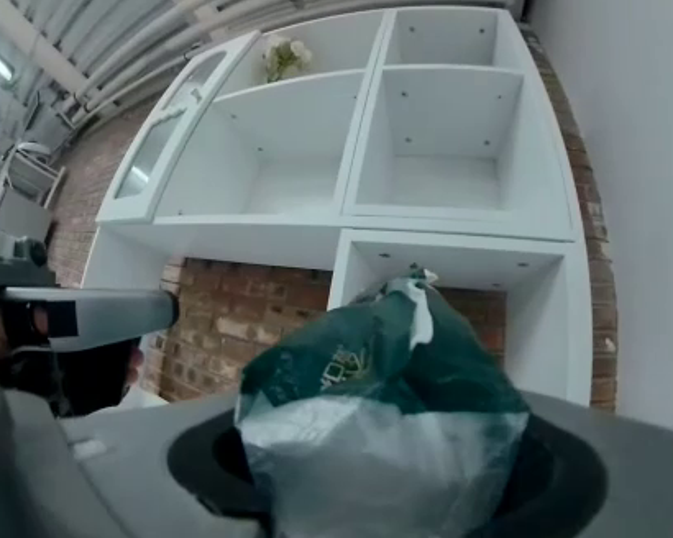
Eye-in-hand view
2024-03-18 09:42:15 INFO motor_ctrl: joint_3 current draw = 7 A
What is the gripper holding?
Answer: A green and clear plastic bag
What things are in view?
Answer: A white shelving unit with a glass door, a brick wall, white flowers, a plastic bag, a black and grey gripper, and pipes overhead.
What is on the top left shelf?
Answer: White flowers
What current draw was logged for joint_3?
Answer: The logged current draw for joint_3 was 7 A.
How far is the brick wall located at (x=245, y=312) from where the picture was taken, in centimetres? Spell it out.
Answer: Seventy-two centimetres.
